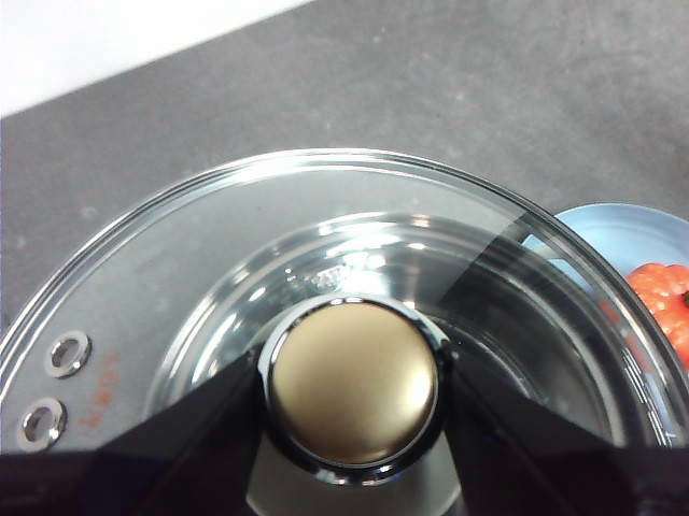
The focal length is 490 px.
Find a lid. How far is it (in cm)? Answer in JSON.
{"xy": [192, 278], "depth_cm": 17.5}
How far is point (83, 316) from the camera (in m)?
0.165
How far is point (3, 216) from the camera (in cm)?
49.7
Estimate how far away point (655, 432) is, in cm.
14.5
